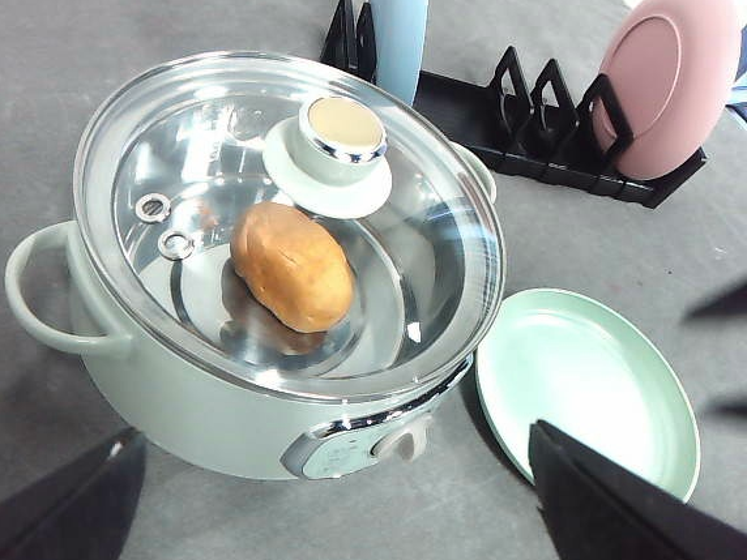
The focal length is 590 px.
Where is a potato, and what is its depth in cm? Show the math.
Location: (290, 261)
Endpoints: (243, 216), (343, 316)
Span in the image = sqrt((343 - 243)**2 + (316 - 216)**2) = 141 px
Real span ~ 8.9 cm
Depth = focal length * real span / span in the image = 590 * 8.9 / 141 = 37.2 cm
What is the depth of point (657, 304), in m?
0.61
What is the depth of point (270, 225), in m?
0.37
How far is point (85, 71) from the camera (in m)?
0.53
